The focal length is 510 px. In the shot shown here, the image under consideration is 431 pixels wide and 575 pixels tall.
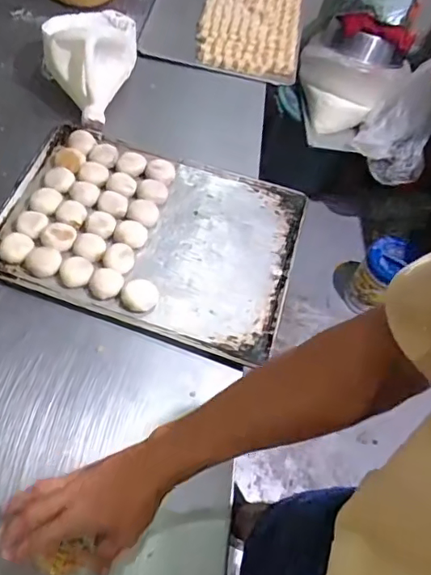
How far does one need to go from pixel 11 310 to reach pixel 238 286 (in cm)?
34.4

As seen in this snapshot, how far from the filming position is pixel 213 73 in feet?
3.64

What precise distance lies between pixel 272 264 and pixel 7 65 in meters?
0.64

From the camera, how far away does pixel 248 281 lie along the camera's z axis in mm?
813

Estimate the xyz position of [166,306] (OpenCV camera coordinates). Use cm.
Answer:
(-7.7, 2.7, 76.1)

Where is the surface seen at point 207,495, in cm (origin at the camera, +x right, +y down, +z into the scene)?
(-1.6, 25.3, 64.5)

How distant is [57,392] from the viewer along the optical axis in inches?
27.32

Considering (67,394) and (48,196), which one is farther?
(48,196)

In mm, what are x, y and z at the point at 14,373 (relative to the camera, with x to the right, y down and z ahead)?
(-281, 119, 680)

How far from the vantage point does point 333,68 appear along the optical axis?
1737mm

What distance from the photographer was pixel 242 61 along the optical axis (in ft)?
3.71

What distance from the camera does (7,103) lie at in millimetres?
933

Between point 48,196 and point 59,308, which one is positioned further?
point 48,196

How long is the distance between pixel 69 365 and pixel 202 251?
0.28 metres

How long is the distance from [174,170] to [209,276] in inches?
8.67

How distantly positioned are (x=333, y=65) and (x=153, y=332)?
1.36 meters

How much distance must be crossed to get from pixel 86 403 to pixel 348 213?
5.297ft

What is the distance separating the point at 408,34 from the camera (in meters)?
1.71

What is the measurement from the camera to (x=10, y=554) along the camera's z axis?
53.8cm

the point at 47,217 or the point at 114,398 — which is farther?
the point at 47,217

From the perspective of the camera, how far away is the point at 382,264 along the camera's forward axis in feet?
5.66
